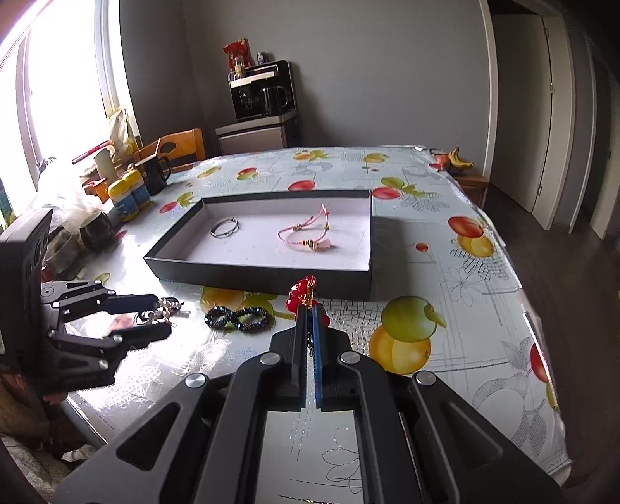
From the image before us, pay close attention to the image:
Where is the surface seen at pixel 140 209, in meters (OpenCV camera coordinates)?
(-0.472, -0.128, 0.548)

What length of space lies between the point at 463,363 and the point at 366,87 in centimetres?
148.8

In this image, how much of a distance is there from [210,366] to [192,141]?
0.91 meters

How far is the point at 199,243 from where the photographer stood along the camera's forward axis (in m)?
0.35

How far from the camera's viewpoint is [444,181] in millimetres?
427

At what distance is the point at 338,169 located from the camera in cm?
52.1

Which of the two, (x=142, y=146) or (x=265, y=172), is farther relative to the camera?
(x=142, y=146)

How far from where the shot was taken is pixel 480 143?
1153mm

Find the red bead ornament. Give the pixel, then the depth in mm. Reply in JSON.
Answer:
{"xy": [304, 295], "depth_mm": 136}

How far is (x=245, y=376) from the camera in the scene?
67 mm

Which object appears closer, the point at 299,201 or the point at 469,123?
the point at 299,201

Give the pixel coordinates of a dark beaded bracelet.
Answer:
(238, 318)

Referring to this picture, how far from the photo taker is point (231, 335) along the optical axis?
0.720 feet

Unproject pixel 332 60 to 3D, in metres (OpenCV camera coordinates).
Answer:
(0.151, -1.155, 1.069)

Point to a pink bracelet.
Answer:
(305, 234)

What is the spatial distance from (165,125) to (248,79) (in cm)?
57.1

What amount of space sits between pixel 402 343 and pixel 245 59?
165.9cm

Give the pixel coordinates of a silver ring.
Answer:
[225, 228]

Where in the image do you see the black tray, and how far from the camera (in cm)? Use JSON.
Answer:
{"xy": [271, 277], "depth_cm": 23.5}

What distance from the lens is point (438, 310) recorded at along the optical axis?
0.674 ft

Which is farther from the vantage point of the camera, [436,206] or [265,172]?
[265,172]

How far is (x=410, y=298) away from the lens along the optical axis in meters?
0.22
